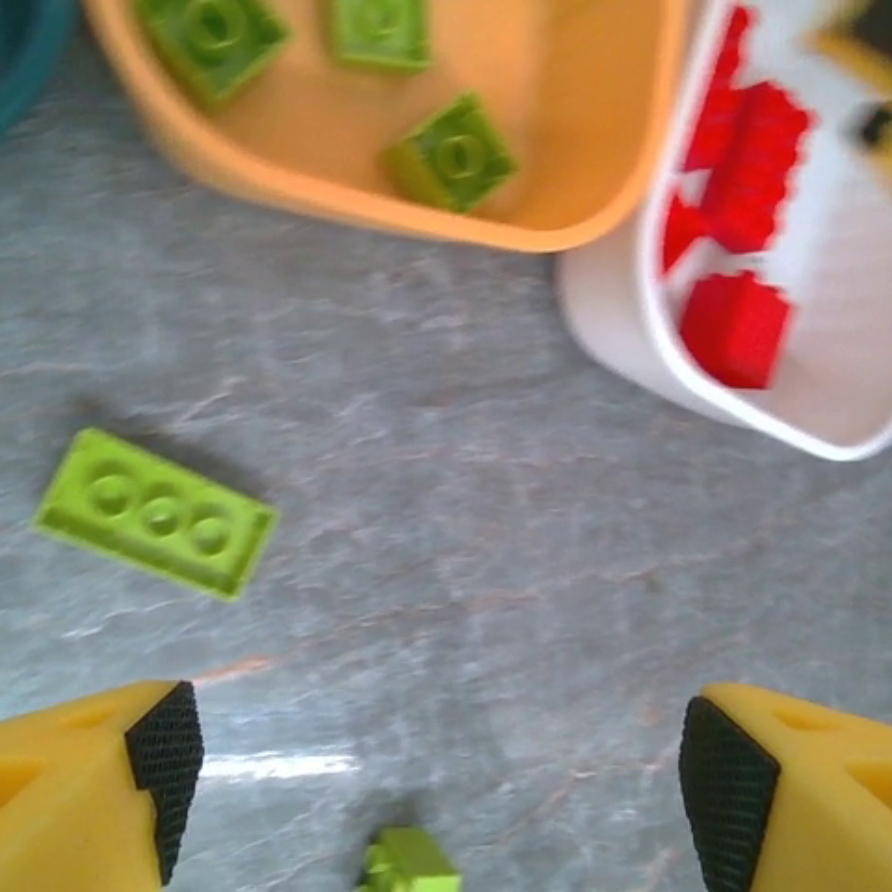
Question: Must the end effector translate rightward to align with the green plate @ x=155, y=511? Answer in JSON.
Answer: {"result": false}

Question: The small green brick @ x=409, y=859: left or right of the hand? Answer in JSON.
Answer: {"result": "left"}

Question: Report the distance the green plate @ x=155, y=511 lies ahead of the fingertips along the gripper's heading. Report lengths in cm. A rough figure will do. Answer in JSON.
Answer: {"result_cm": 12}

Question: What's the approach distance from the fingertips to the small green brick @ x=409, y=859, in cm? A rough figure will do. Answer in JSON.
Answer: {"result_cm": 10}

